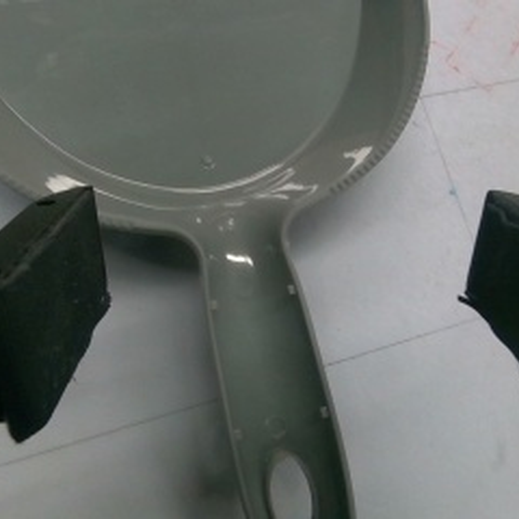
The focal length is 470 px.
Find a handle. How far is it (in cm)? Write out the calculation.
Pixel: (267, 362)
Edge pixels: (219, 377), (316, 359)
Apparent size = √((316 - 219)² + (377 - 359)²) = 99 px
Physical size ≈ 2.7 cm
Depth = focal length × physical size / apparent size = 470 × 2.7 / 99 = 12.8 cm
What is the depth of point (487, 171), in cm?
18.7
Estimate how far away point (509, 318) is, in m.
0.088
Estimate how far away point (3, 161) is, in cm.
15.6
